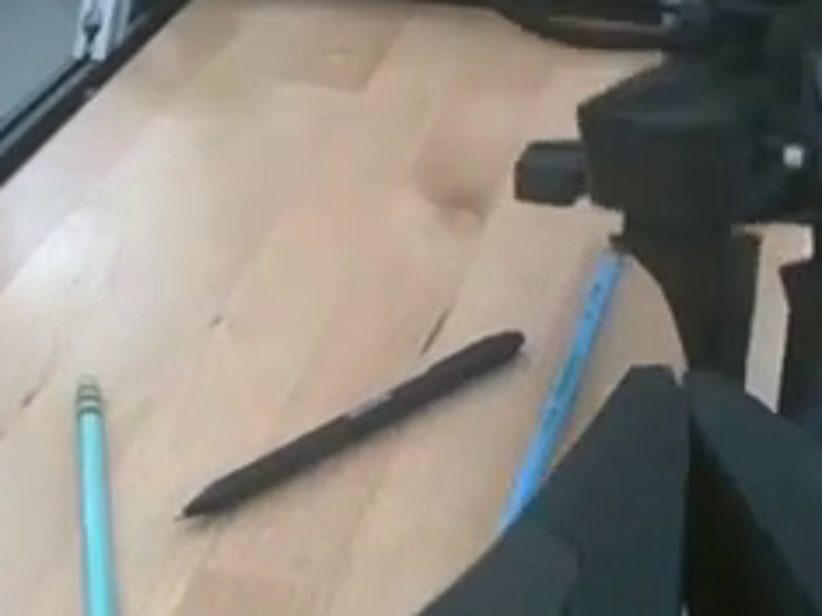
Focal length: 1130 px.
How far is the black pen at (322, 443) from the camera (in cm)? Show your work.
Actual size: about 13.8 cm
Edge pixels: (187, 516), (520, 337)
Size in pixels = sqrt((520 - 187)^2 + (516 - 337)^2) = 378 px
Distance from the camera = focal length * actual size / size in pixels = 1130 * 13.8 / 378 = 41.3 cm
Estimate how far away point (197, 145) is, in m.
0.567
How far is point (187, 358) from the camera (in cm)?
44.1
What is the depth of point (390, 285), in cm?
48.0
